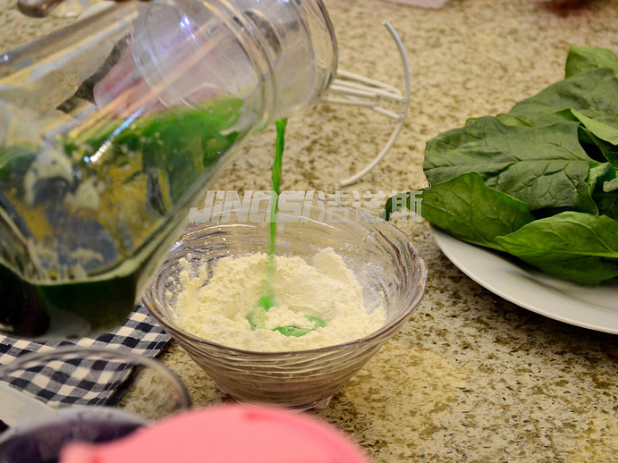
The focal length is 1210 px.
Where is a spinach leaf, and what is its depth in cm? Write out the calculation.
Location: (517, 161)
Endpoints: (427, 143), (587, 175)
Size in the image = √((587 − 427)² + (175 − 143)²) = 163 px
Actual size ≈ 10.3 cm
Distance from the camera = focal length × actual size ÷ size in the image = 1210 × 10.3 ÷ 163 = 76.5 cm
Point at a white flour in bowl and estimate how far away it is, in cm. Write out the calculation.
Location: (291, 298)
Endpoints: (178, 301), (384, 307)
Size in the image = √((384 − 178)² + (307 − 301)²) = 206 px
Actual size ≈ 11.6 cm
Distance from the camera = focal length × actual size ÷ size in the image = 1210 × 11.6 ÷ 206 = 68.1 cm
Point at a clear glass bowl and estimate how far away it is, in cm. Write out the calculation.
Location: (304, 240)
Endpoints: (170, 332), (425, 265)
Size in the image = √((425 − 170)² + (332 − 265)²) = 264 px
Actual size ≈ 14.5 cm
Distance from the camera = focal length × actual size ÷ size in the image = 1210 × 14.5 ÷ 264 = 66.5 cm
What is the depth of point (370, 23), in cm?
114.9
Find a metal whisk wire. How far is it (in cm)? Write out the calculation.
Location: (373, 100)
Endpoints: (357, 180), (385, 21)
Size in the image = √((385 − 357)² + (180 − 21)²) = 161 px
Actual size ≈ 13.0 cm
Distance from the camera = focal length × actual size ÷ size in the image = 1210 × 13.0 ÷ 161 = 97.7 cm
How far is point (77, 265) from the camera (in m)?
0.519
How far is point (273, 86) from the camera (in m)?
0.592
